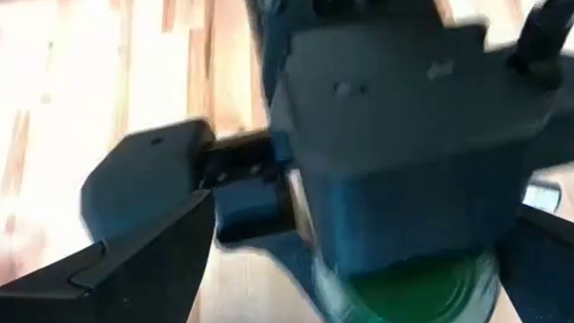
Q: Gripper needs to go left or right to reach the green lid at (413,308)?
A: right
